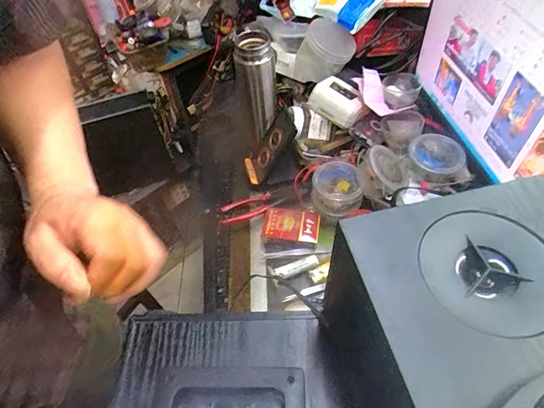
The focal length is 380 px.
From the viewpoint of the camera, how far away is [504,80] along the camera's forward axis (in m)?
0.467

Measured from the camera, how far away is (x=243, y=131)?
1.033 metres

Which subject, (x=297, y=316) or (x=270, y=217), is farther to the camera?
(x=270, y=217)

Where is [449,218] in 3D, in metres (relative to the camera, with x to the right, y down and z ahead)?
(0.084, 0.007, 0.180)

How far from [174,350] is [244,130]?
2.702ft

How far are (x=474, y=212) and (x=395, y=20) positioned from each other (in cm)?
48.6

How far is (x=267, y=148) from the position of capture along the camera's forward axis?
66.6 cm

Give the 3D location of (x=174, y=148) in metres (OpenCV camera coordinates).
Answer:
(-0.304, -0.174, 1.188)

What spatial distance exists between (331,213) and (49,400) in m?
0.475

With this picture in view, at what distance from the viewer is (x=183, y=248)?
1368 millimetres

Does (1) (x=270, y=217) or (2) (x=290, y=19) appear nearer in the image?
(1) (x=270, y=217)

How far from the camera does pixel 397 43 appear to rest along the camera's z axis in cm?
64.2

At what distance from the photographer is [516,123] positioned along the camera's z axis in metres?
0.464

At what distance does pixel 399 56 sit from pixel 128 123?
82.3 cm

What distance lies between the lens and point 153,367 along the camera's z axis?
25.9 cm

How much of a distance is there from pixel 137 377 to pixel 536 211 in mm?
256

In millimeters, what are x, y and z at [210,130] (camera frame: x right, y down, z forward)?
(-178, -211, 1096)

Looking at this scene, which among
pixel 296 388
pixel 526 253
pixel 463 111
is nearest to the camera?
pixel 526 253

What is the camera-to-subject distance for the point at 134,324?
278mm

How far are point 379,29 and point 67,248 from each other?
57.2cm

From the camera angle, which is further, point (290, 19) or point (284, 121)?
point (290, 19)

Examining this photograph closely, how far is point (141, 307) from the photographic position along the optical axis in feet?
3.811

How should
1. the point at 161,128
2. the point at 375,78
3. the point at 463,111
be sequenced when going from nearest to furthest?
1. the point at 463,111
2. the point at 375,78
3. the point at 161,128
